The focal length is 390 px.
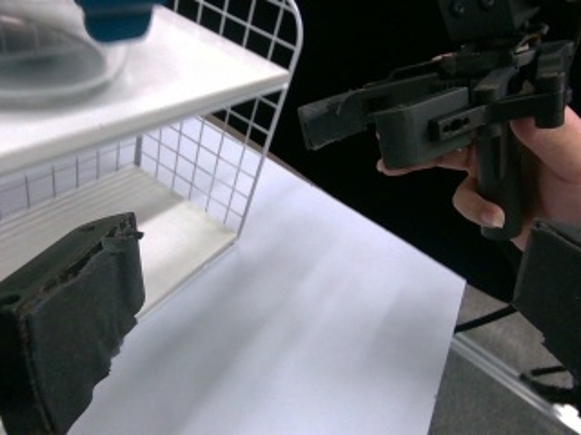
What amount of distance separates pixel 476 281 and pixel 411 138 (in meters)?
1.38

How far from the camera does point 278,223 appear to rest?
48.3cm

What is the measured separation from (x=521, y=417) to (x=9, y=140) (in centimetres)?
143.9

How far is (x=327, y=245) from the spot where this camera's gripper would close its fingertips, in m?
0.37

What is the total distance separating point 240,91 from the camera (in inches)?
10.53

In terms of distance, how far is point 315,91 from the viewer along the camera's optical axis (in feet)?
3.98

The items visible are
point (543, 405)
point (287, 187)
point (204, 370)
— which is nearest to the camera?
point (204, 370)

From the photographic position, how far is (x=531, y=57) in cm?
18.6

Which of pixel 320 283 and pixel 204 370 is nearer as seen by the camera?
pixel 204 370

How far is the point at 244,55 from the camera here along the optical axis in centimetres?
31.5

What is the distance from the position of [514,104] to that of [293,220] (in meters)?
0.36

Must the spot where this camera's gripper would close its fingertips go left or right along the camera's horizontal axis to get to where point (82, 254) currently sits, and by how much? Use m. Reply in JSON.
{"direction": "left", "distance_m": 0.045}

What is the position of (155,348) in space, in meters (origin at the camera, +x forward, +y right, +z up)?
(0.315, -0.109, -0.106)

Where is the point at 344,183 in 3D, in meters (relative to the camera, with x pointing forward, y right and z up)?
(1.369, 0.186, 0.117)

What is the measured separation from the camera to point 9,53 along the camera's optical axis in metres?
0.20

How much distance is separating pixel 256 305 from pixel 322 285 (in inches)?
3.28

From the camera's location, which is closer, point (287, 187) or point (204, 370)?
point (204, 370)

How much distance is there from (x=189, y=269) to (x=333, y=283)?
0.520 feet

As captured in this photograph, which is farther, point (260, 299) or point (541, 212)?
point (260, 299)

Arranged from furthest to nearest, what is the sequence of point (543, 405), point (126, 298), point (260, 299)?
point (543, 405)
point (260, 299)
point (126, 298)

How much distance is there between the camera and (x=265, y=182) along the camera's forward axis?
54.2 cm

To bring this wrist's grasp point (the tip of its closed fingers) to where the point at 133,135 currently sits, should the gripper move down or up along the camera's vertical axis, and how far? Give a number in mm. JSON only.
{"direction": "up", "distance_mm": 48}

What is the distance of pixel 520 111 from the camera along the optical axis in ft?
0.50

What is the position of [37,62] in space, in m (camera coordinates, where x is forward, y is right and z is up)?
(0.202, -0.131, 0.081)

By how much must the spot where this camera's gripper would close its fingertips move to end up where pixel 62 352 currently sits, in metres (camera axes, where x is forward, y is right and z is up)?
(-0.055, -0.044, -0.014)

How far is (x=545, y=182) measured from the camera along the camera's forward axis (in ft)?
0.76

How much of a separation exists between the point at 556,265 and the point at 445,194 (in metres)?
1.24
